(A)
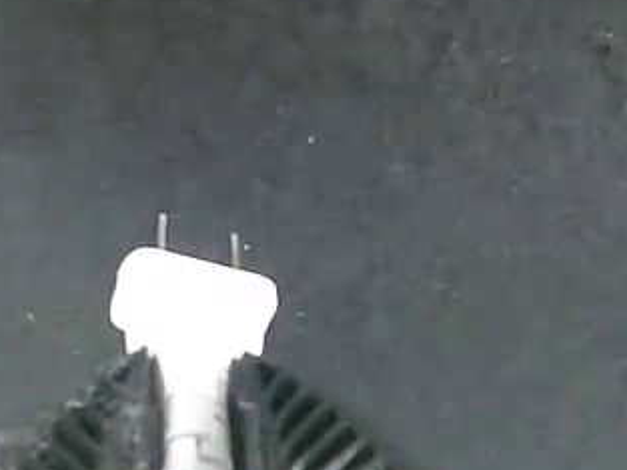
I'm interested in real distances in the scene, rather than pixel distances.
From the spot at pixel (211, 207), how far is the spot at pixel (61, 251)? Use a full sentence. Measured point to point, the spot at pixel (211, 207) and the spot at pixel (61, 251) are 4.0 cm apart.
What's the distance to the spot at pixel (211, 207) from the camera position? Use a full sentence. The distance between the lens and the spot at pixel (211, 207) is 23.4 cm.
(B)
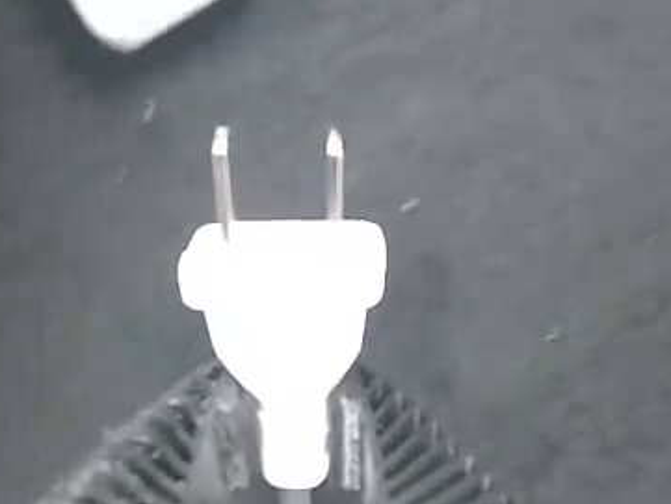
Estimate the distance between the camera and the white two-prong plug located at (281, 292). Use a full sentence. The white two-prong plug located at (281, 292) has a depth from the camera of 10.9 cm.
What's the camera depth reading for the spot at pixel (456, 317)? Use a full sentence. Seen from the camera, the spot at pixel (456, 317) lies at a depth of 15.9 cm.
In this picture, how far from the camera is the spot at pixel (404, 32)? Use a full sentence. Relative to the camera, the spot at pixel (404, 32) sits at a depth of 14.7 cm.
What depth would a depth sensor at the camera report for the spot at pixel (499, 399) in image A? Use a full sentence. Measured from the camera, the spot at pixel (499, 399) in image A is 28.8 cm away.
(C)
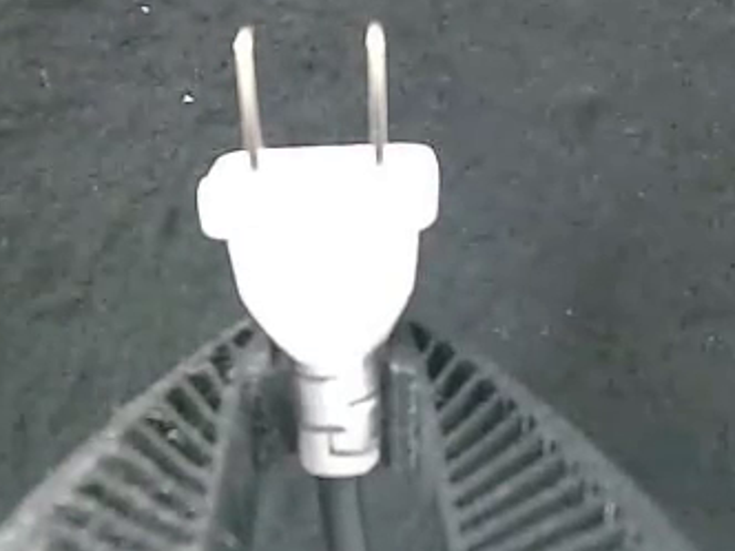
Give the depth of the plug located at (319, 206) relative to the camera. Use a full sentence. Measured from the camera, the plug located at (319, 206) is 10.9 cm away.
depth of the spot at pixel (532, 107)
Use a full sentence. The spot at pixel (532, 107) is at a depth of 20.4 cm.
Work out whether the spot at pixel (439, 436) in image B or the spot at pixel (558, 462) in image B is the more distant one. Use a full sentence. Between the spot at pixel (439, 436) in image B and the spot at pixel (558, 462) in image B, the more distant from the lens is the spot at pixel (558, 462) in image B.
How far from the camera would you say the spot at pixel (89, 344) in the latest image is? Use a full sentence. The spot at pixel (89, 344) in the latest image sits 18.7 cm from the camera.
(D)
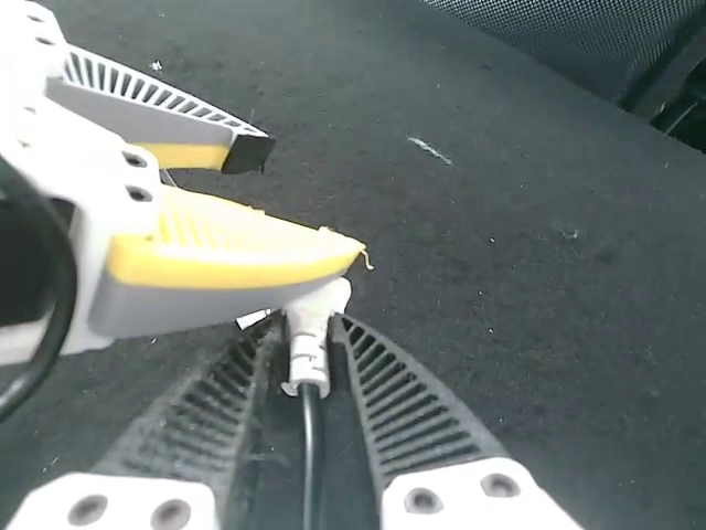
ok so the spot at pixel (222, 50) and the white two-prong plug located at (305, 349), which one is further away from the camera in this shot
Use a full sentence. Checking the spot at pixel (222, 50) against the white two-prong plug located at (305, 349), the farther from the camera turns out to be the spot at pixel (222, 50).
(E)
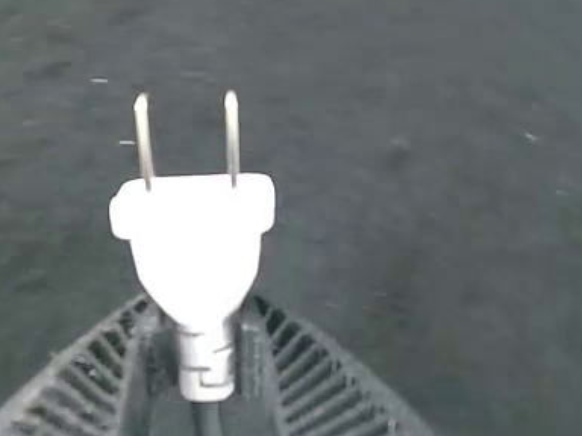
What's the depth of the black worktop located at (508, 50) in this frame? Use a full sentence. The distance from the camera to the black worktop located at (508, 50) comes out to 22.6 cm.
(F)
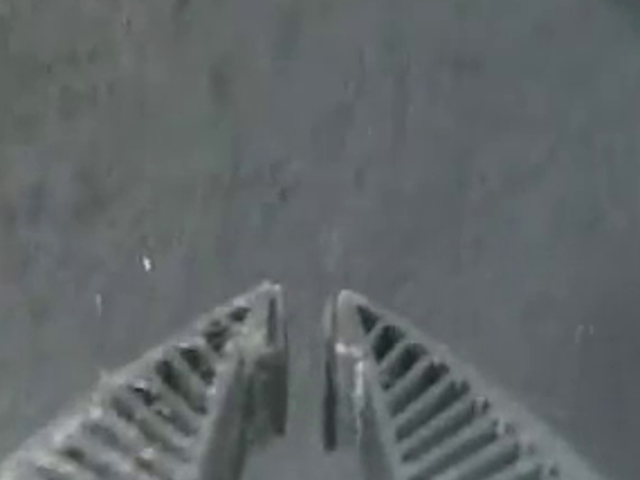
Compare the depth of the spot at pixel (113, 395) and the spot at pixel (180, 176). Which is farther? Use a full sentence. Of the two, the spot at pixel (113, 395) and the spot at pixel (180, 176), the farther is the spot at pixel (180, 176).
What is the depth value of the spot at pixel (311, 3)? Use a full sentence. Along the camera's viewing axis, the spot at pixel (311, 3) is 22.3 cm out.
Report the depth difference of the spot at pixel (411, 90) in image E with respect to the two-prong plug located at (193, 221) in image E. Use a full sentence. Relative to the camera, the spot at pixel (411, 90) in image E is deeper than the two-prong plug located at (193, 221) in image E by 10.9 cm.
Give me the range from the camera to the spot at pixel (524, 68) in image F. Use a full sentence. Seen from the camera, the spot at pixel (524, 68) in image F lies at a depth of 21.4 cm.
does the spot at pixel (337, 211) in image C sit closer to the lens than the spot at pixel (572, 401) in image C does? Yes
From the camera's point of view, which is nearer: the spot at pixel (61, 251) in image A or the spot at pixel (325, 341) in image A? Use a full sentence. Of the spot at pixel (325, 341) in image A and the spot at pixel (61, 251) in image A, the one nearer the lens is the spot at pixel (61, 251) in image A.
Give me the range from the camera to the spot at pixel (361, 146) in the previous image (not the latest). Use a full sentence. The camera depth at the spot at pixel (361, 146) in the previous image (not the latest) is 20.8 cm.
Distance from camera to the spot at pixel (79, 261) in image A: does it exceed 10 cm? Yes
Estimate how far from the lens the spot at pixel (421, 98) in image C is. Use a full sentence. The camera sees the spot at pixel (421, 98) in image C at a depth of 20.4 cm.
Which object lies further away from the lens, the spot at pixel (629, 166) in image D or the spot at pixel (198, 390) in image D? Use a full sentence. Of the spot at pixel (629, 166) in image D and the spot at pixel (198, 390) in image D, the more remote from the camera is the spot at pixel (629, 166) in image D.
